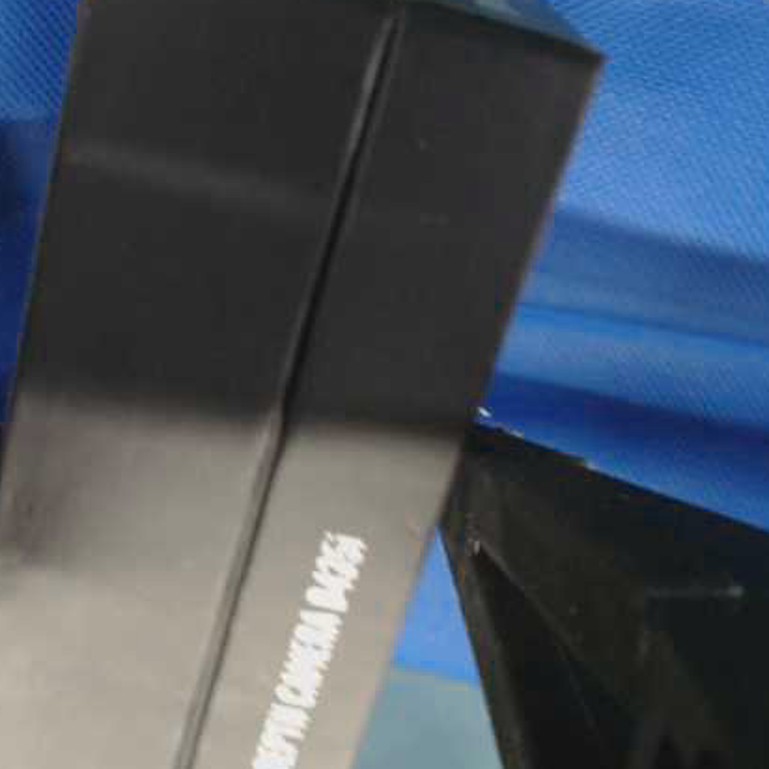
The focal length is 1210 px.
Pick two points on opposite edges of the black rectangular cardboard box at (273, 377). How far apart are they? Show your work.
Actual size ≈ 5.0 cm
Edges: (24, 333), (471, 412)
Size in pixels = √((471 − 24)² + (412 − 333)²) = 454 px
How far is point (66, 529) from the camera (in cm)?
14.4
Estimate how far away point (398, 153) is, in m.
0.121
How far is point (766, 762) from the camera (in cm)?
7.9
